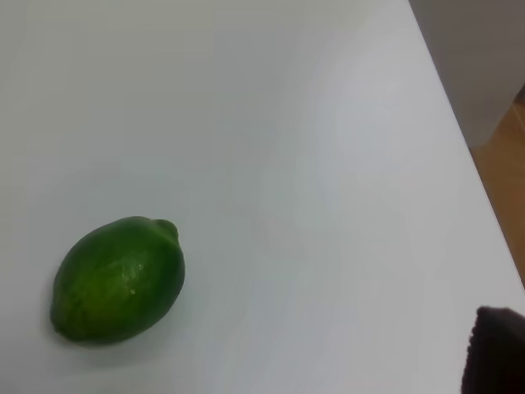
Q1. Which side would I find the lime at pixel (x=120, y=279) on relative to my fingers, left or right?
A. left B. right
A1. A. left

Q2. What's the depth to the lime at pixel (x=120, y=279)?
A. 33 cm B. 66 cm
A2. A. 33 cm

